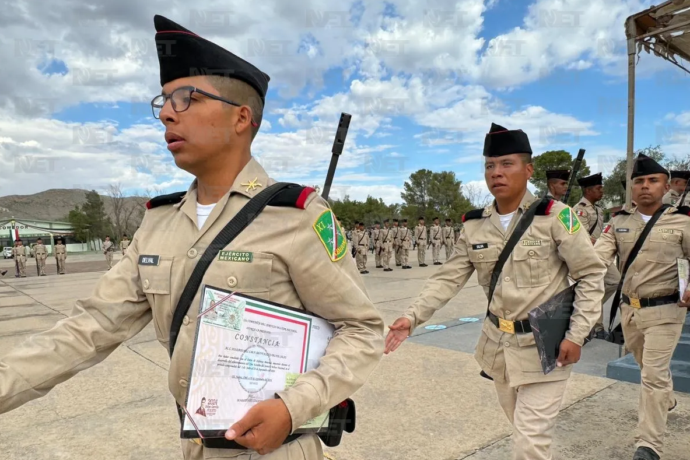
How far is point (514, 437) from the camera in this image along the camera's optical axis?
255 centimetres

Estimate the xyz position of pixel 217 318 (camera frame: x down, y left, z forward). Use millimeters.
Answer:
(224, 324, 1241)

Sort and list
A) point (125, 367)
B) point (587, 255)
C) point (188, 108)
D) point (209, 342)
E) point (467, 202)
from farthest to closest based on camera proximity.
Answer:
point (467, 202), point (125, 367), point (587, 255), point (188, 108), point (209, 342)

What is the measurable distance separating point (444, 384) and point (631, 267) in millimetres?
1899

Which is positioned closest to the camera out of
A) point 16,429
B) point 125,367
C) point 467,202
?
point 16,429

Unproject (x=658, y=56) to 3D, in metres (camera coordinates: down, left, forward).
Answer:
(-2.98, -5.38, 8.53)

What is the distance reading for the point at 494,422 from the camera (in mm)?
3709

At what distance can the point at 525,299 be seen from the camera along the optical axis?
2.68 metres

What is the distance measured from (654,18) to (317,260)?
8166 millimetres

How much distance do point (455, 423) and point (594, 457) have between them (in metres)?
0.94

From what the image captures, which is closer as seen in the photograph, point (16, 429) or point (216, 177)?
point (216, 177)

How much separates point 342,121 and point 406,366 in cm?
373

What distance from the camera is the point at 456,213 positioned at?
6045cm

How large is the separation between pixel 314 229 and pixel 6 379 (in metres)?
0.93

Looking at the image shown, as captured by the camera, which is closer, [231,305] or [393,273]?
[231,305]

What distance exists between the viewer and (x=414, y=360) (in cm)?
546

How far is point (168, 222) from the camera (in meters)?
1.61

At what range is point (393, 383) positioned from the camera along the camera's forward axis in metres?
4.67

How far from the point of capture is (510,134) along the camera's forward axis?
2954 mm

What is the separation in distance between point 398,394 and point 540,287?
2.12 meters

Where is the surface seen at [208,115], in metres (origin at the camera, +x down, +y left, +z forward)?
(-0.34, 0.41, 1.47)

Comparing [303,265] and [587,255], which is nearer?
[303,265]

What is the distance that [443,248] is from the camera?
34.7 m
